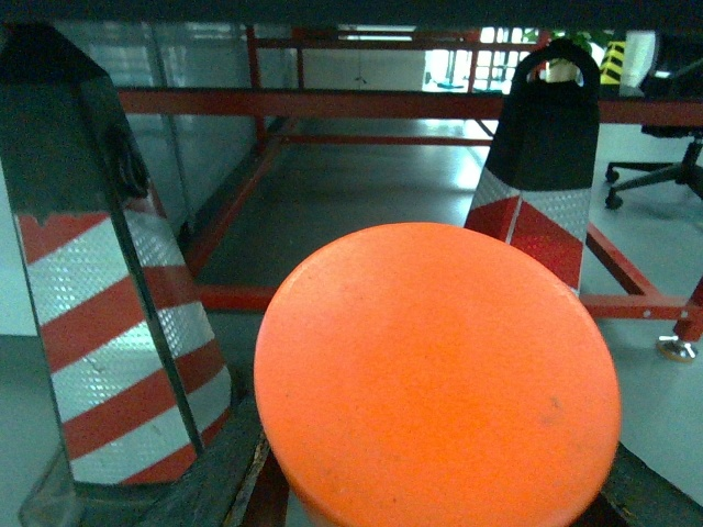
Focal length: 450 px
Input: What distance separates the orange disc @ x=439, y=372 from the camera?
A) 61 millimeters
B) 90 millimeters
C) 134 millimeters
D) 41 millimeters
Output: A) 61 millimeters
Input: What's the camera depth reading for the spot at pixel x=551, y=141?
A) 1560 millimeters
B) 886 millimeters
C) 503 millimeters
Output: C) 503 millimeters
Input: From where this photo was taken, how far away is the spot at pixel x=93, y=256?
A) 490 millimeters
B) 229 millimeters
Output: A) 490 millimeters
Input: I'd like the distance from the camera to the spot at pixel x=285, y=413.
A) 104 millimeters
B) 62 millimeters
C) 298 millimeters
D) 176 millimeters
Output: B) 62 millimeters
Input: is the spot at pixel x=57, y=91 further away than 300 millimeters from cam
A) Yes
B) No
Output: A) Yes
Input: Tell me whether the spot at pixel x=168, y=461 is closer to the camera than the spot at pixel x=571, y=119.
A) Yes
B) No
Output: B) No
Input: Estimate the distance between the camera and the spot at pixel x=388, y=360.
A) 41 millimeters
B) 93 millimeters
C) 140 millimeters
D) 62 millimeters
Output: D) 62 millimeters
